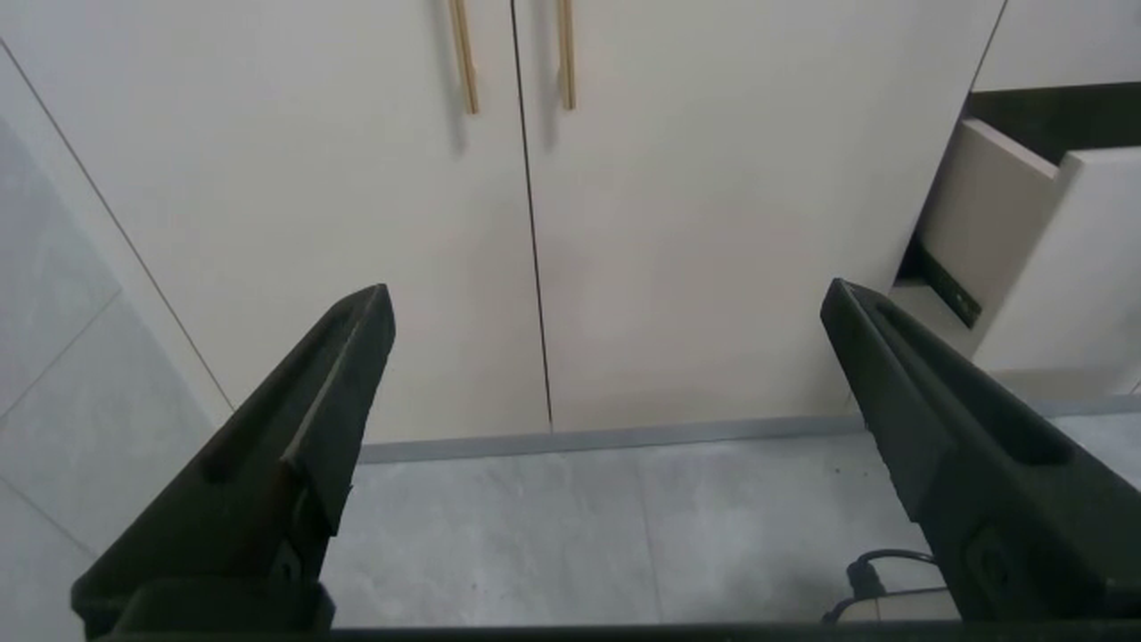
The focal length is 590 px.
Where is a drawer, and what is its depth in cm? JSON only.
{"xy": [1027, 234], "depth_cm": 49.0}
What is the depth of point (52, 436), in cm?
53.5
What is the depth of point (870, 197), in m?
0.60
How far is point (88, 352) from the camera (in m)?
0.57
